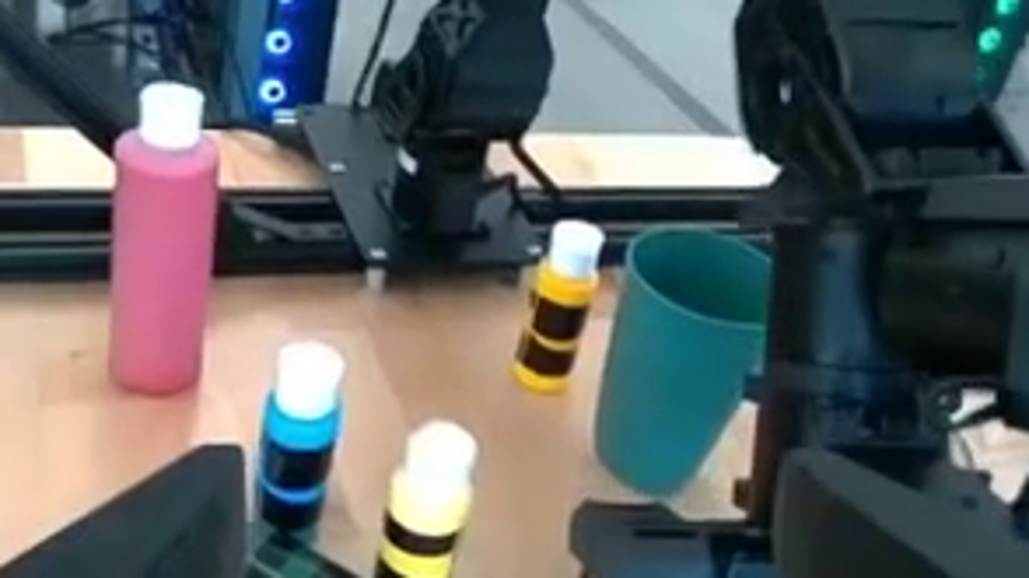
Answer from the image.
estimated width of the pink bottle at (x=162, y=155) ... 4.7 centimetres.
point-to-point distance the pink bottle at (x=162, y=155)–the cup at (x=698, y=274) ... 27.8 centimetres.
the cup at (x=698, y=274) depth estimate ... 59.4 centimetres.
